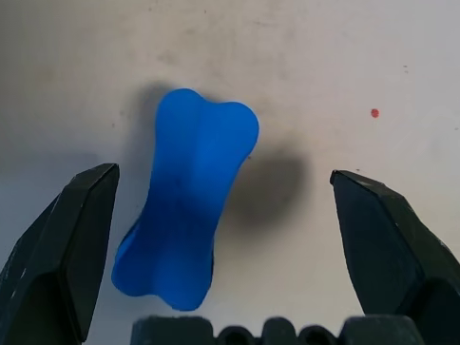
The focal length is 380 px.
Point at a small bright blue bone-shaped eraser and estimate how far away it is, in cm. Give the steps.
Position in the image: (184, 196)
Edge pixels: (158, 295), (213, 102)
Span in the image = sqrt((213 - 158)^2 + (295 - 102)^2) = 201 px
Actual span: about 6.4 cm
Depth = focal length * actual span / span in the image = 380 * 6.4 / 201 = 12.1 cm
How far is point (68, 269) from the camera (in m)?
0.074
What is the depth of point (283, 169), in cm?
13.5
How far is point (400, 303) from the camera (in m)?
0.081
